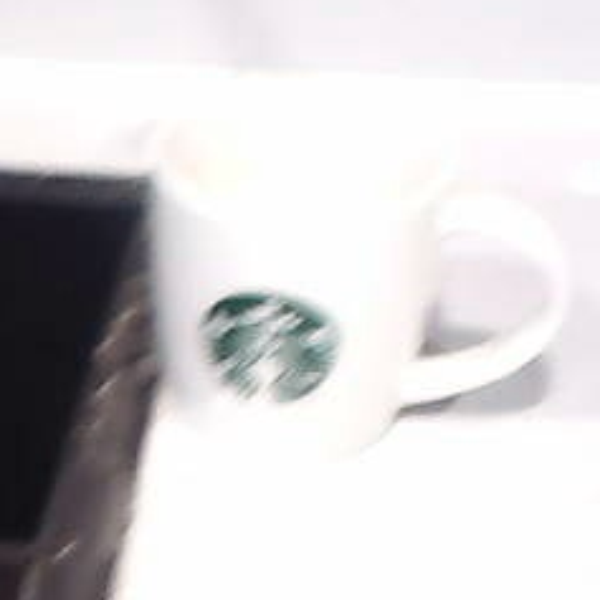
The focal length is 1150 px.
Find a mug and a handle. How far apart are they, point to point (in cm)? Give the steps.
Mug: pixel (300, 234), depth ≈ 30.4 cm
Handle: pixel (479, 213), depth ≈ 32.9 cm
Gap across the image ≈ 5.5 cm
Depth gap = 32.9 - 30.4 = 2.5 cm
Straight-line distance = sqrt(gap across the image^2 + depth gap^2) = sqrt(5.5^2 + 2.5^2) = 6.0 cm
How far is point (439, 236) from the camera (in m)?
0.32
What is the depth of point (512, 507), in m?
0.34
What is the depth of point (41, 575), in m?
0.32
